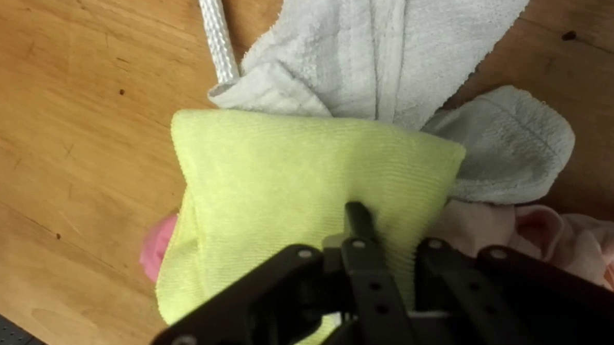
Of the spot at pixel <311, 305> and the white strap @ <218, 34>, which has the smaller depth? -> the spot at pixel <311, 305>
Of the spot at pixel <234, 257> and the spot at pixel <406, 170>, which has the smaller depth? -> the spot at pixel <406, 170>
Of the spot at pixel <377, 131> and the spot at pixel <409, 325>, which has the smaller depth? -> the spot at pixel <409, 325>
